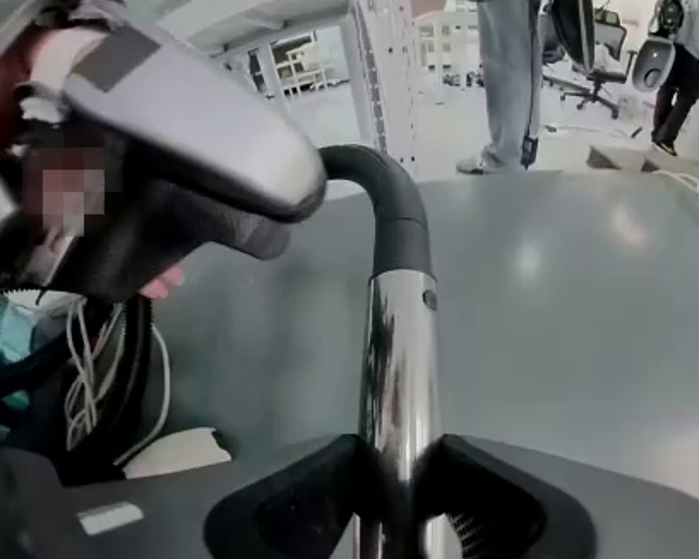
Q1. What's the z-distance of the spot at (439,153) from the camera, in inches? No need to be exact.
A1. about 52 in

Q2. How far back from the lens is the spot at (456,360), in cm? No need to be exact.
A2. about 22 cm

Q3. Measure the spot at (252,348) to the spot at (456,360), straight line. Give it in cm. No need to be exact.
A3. about 23 cm

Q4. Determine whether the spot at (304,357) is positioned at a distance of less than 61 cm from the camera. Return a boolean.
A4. true

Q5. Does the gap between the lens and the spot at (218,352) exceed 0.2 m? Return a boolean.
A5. true

